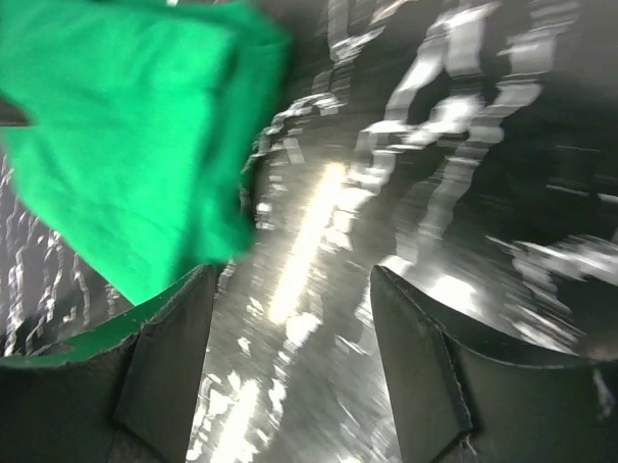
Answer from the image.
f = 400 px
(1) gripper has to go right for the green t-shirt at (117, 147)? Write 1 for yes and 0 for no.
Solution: 0
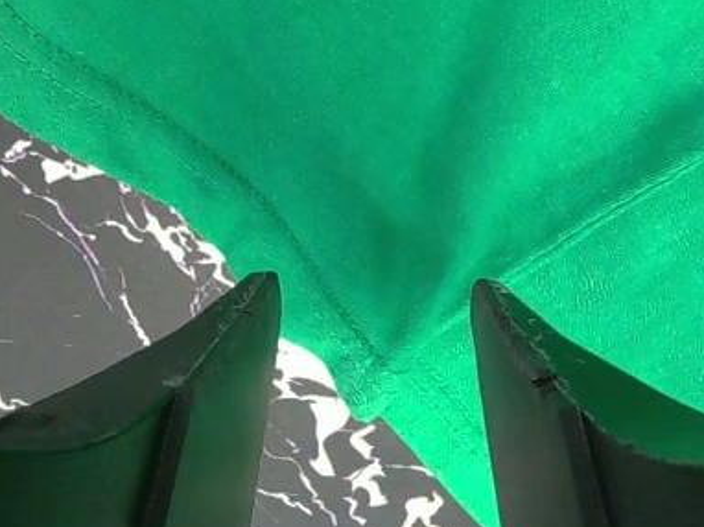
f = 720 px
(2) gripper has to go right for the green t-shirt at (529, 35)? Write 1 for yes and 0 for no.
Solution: 1
